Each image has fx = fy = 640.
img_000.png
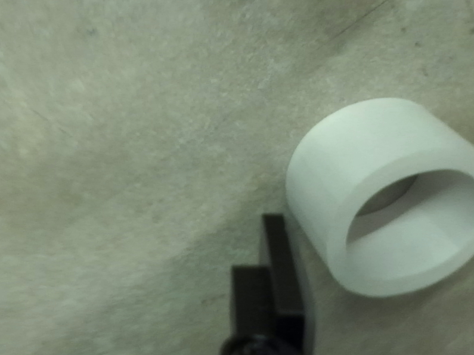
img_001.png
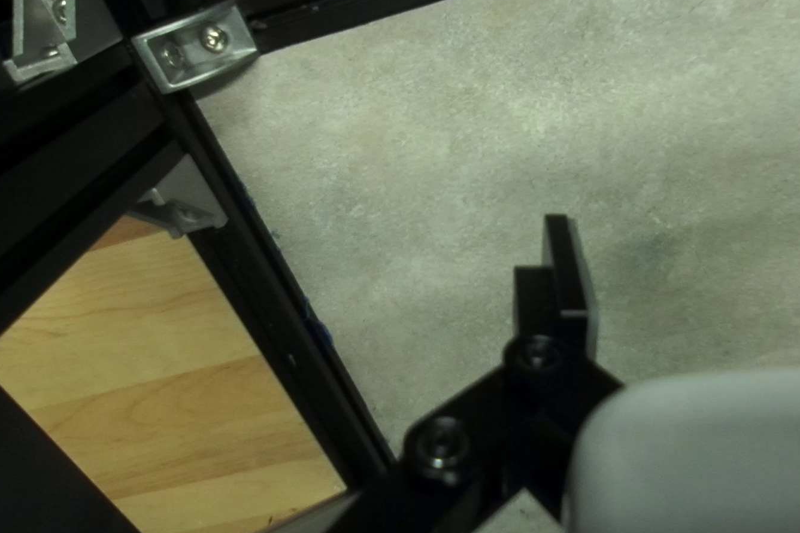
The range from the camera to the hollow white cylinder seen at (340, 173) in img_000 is 0.212 meters.
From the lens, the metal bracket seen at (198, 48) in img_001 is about 0.214 meters away.
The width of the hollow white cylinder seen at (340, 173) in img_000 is 0.062 meters.
